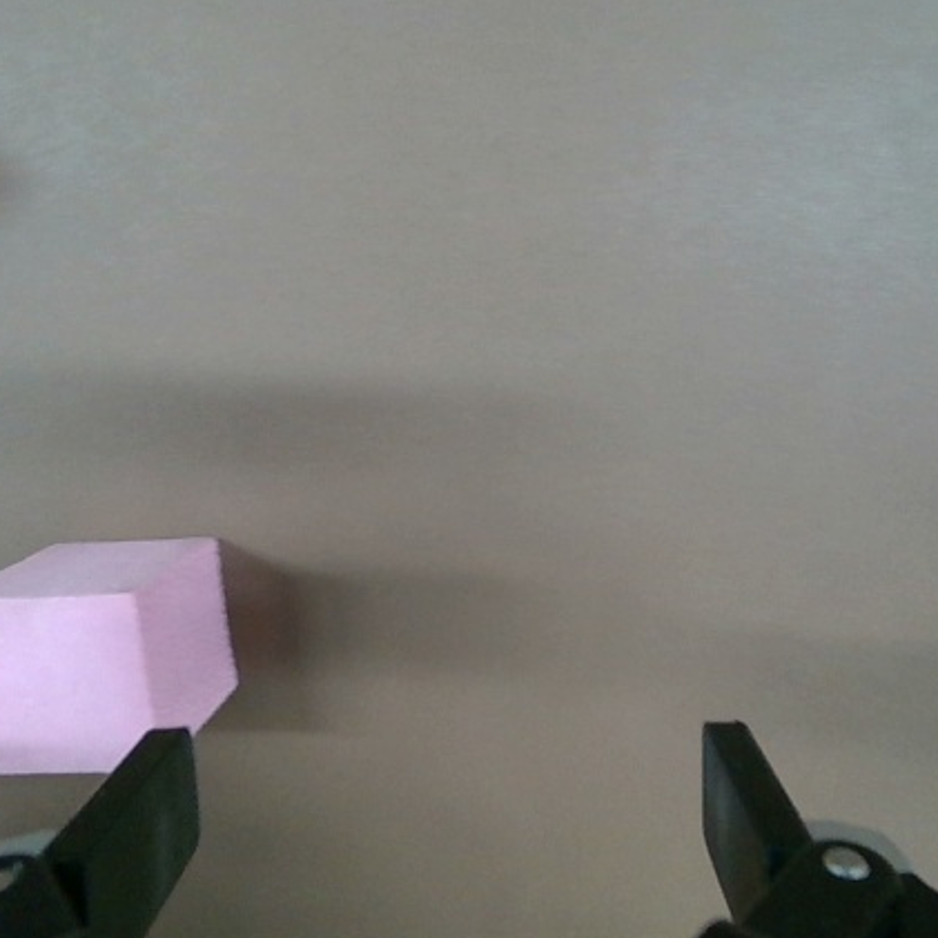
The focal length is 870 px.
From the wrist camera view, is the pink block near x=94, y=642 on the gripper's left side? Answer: Yes.
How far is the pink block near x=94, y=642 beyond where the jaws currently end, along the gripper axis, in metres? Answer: 0.094m.
